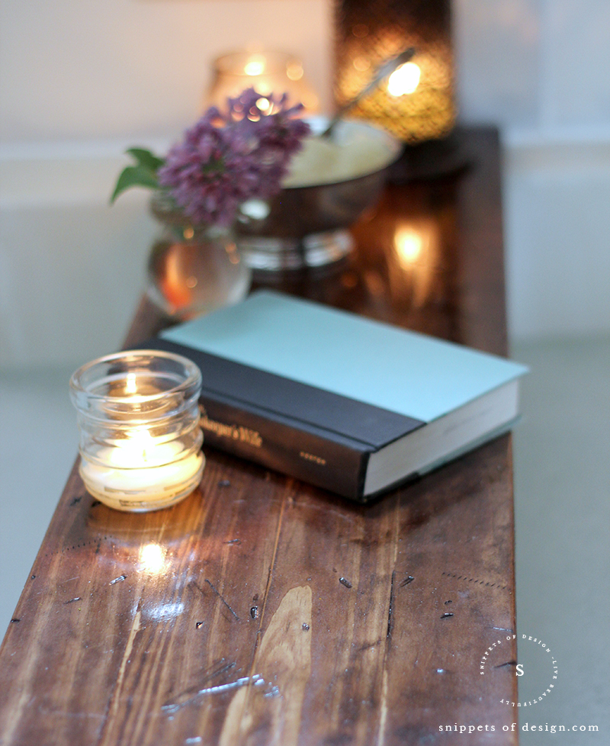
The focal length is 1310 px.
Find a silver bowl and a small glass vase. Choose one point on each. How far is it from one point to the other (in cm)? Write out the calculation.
Silver bowl: at (318, 207), depth ≈ 95.6 cm
Small glass vase: at (193, 265), depth ≈ 88.4 cm
Gap in the image plane ≈ 9.8 cm
Depth gap = 95.6 - 88.4 = 7.2 cm
Straight-line distance = sqrt(gap in the image plane^2 + depth gap^2) = sqrt(9.8^2 + 7.2^2) = 12.2 cm
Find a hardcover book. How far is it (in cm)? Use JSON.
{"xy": [341, 391], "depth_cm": 74.4}
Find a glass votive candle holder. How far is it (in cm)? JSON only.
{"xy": [139, 428], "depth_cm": 69.0}
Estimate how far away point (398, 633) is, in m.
0.627
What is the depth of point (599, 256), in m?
1.235
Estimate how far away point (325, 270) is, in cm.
100.3
